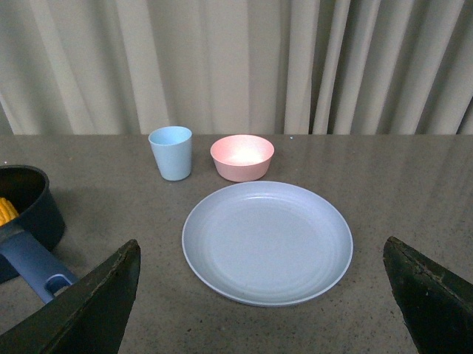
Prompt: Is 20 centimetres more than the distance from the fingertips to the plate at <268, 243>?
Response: No.

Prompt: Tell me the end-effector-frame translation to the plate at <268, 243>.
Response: Right: 3.6 centimetres, down: 21.1 centimetres, forward: 23.4 centimetres.

